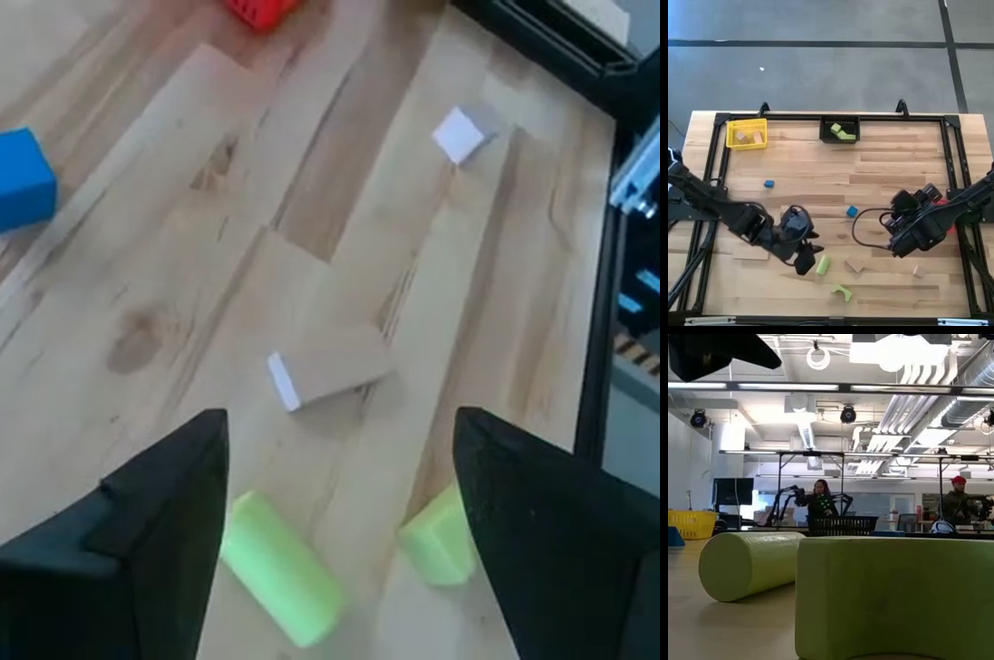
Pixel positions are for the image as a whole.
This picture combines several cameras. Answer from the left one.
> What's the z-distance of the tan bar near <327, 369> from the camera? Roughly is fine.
0.30 meters.
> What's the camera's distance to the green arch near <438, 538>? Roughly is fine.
0.27 meters.
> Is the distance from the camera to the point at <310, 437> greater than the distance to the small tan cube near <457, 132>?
No.
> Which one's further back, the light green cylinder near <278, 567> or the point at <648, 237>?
The point at <648, 237>.
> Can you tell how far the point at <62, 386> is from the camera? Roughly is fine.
0.25 meters.
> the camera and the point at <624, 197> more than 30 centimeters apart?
Yes.
